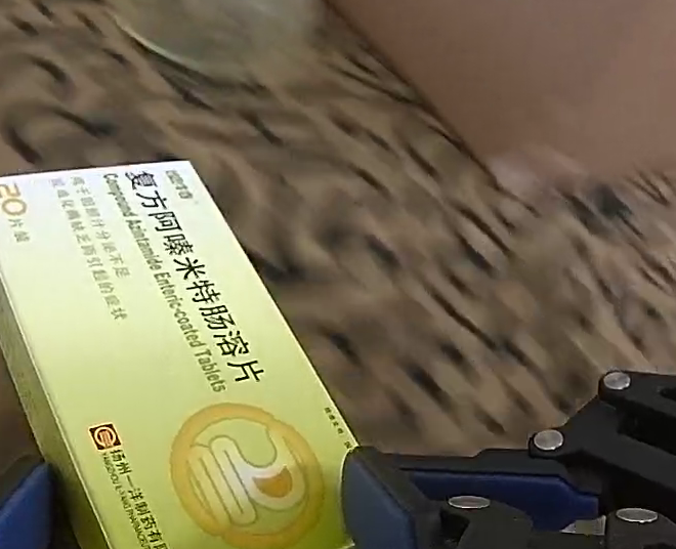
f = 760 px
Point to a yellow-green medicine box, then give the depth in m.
column 166, row 353, 0.15 m

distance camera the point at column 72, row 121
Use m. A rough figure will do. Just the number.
0.24

